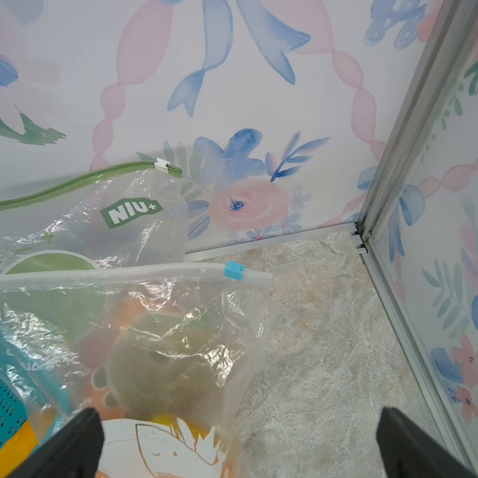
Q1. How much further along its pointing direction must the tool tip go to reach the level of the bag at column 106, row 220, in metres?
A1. Roughly 0.22m.

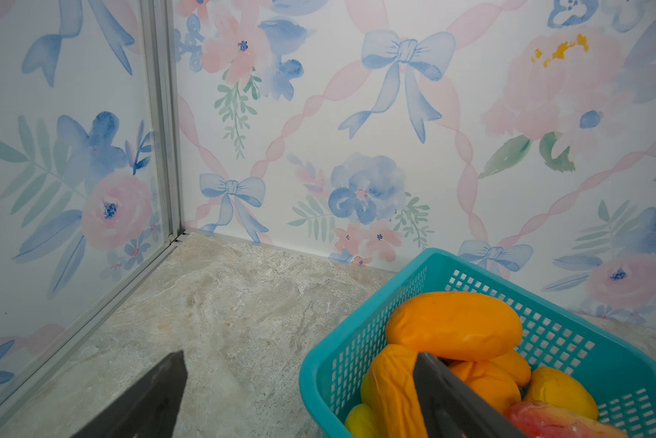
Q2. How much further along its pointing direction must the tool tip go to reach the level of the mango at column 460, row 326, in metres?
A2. Roughly 0.13m.

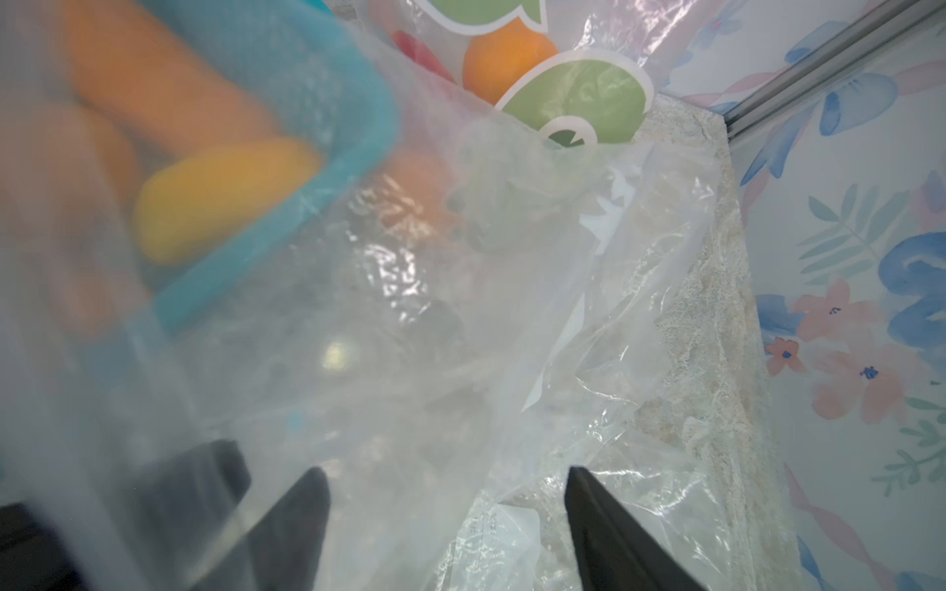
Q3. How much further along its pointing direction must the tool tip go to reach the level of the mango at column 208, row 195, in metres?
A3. Roughly 0.14m.

